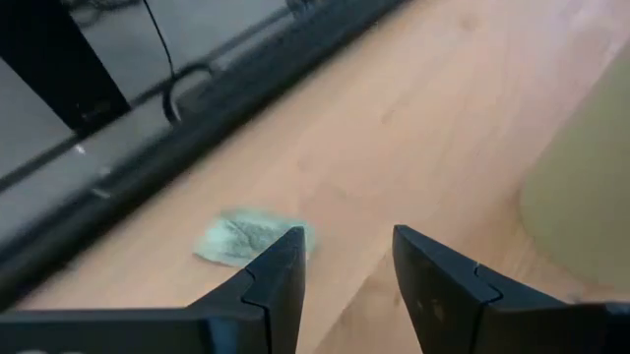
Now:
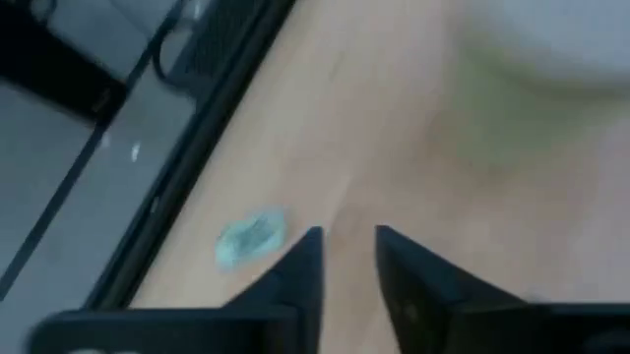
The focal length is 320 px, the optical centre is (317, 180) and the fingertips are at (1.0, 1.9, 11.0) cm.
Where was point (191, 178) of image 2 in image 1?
[170, 174]
